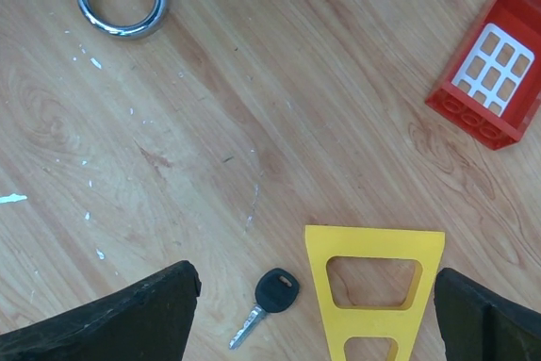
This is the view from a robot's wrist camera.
[request] Put a dot at the midpoint of the black-headed key at (277, 287) and the yellow block at (391, 322): is the yellow block at (391, 322) to the dot's right or left?
[reply] right
[request] To keep a tool well away from the black-headed key at (277, 287), on which side of the yellow block at (391, 322) should it wait, right or left in the image?
[reply] right
